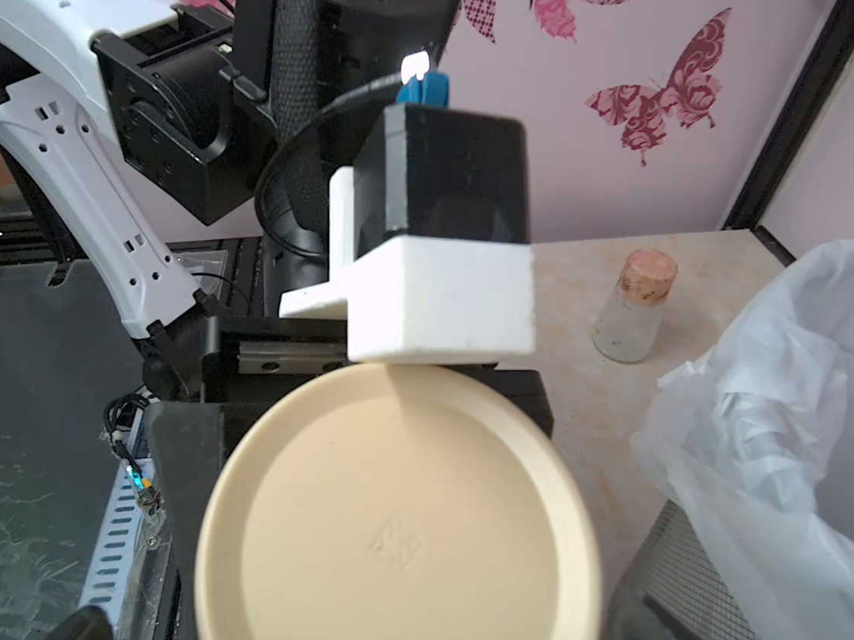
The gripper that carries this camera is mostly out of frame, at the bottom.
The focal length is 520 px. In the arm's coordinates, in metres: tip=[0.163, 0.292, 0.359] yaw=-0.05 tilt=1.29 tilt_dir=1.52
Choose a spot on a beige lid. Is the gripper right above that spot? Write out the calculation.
Beige lid: pixel (400, 571)
Spot straight below the gripper: (368, 631)
Error right in the image ≈ 0.006 m
Error up in the image ≈ 0.008 m
Image right, in the arm's axes = (cos(yaw), sin(yaw)) = (cos(-0.05), sin(-0.05)) = (0.999, -0.050)
Image up, in the arm's axes = (-sin(yaw), cos(yaw)) = (0.050, 0.999)
Move = error right × image right + error up × image up = 0.006 × (0.999, -0.050) + 0.008 × (0.050, 0.999) = (0.006, 0.008) m
Goal = tip + move = (0.163, 0.292) + (0.006, 0.008) = (0.169, 0.300) m
Distance to move = √(0.006² + 0.008²) = 0.010 m
Lined up (within 0.02 m)? 0.010 < 0.02, so yes
